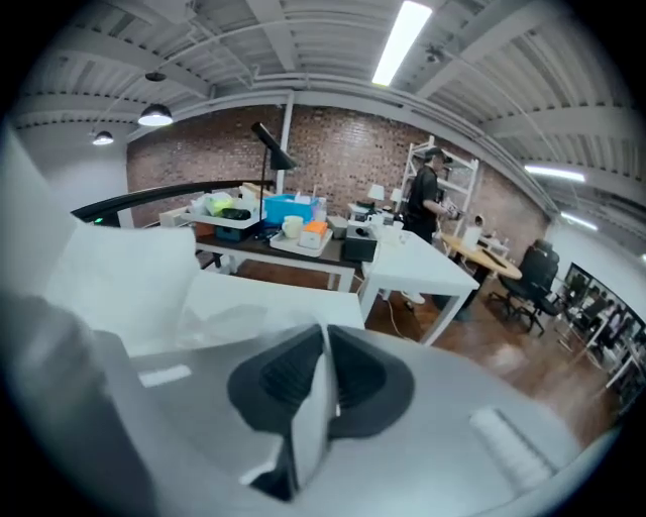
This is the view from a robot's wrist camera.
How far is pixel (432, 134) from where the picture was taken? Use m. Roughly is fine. about 2.0 m
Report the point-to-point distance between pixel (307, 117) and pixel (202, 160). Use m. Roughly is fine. about 2.3 m
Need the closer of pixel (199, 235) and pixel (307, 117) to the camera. pixel (199, 235)
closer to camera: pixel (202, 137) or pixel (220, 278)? pixel (220, 278)
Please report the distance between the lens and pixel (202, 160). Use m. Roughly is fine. about 2.4 m
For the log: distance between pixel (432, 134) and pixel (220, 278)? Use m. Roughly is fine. about 3.5 m
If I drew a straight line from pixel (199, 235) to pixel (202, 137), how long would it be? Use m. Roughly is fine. about 3.3 m
